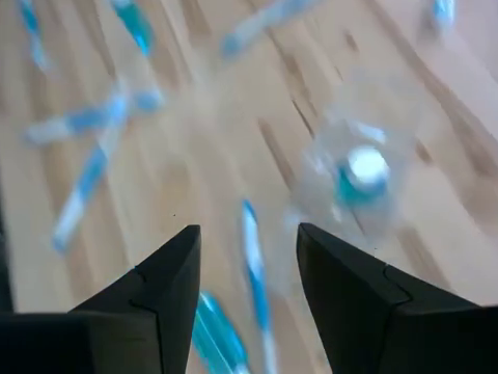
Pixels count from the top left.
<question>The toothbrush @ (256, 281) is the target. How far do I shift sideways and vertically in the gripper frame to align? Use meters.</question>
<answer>0.020 meters right, 0.140 meters down.</answer>
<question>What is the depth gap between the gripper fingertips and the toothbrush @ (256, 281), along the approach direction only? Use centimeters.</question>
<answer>16.9 centimeters.</answer>
